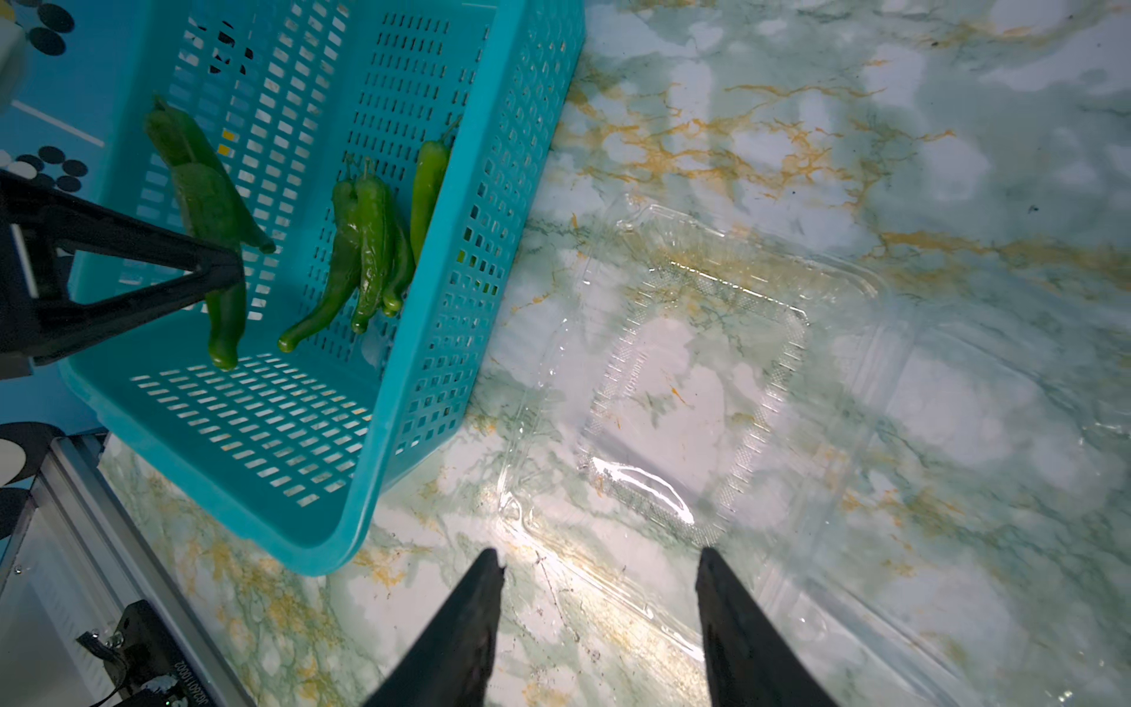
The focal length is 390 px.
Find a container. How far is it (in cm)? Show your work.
Location: (720, 364)
Opposite edges: (614, 601), (774, 238)
Size in pixels = √((774 − 614)² + (601 − 238)²) = 397 px
True size ≈ 21.6 cm
Depth = focal length × true size / size in pixels = 390 × 21.6 / 397 = 21.2 cm
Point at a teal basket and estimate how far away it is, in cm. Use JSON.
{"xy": [308, 82], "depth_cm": 31.3}
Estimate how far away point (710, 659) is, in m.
0.083
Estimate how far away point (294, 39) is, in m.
0.301
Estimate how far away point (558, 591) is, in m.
0.243
